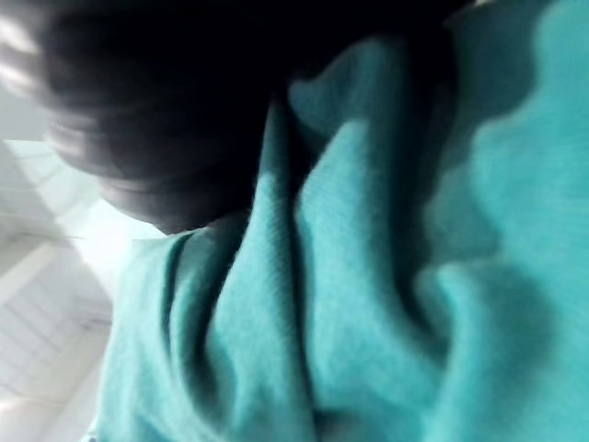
what is distance of point (48, 64) to the camera
[millimeters] Reply in plain English.
Answer: Point (48, 64) sits about 76 mm away.
Point (459, 219): more than 26 mm from the lens or not? (Y/N)
Answer: Y
How far does point (439, 241) lie from the point of view of this shot? [millimeters] Reply in plain English.
Answer: 57 mm, roughly.
Q: distance between point (459, 219) and point (439, 241)? [millimeters] Reply in plain English.
Answer: roughly 6 mm
If I'm looking through this camera, how far away is point (511, 179)? [millimeters] Reply in plain English.
Answer: The depth is 51 mm.
camera to point (501, 26) distance pls
[millimeters] Reply in plain English.
Answer: Somewhere near 53 mm.
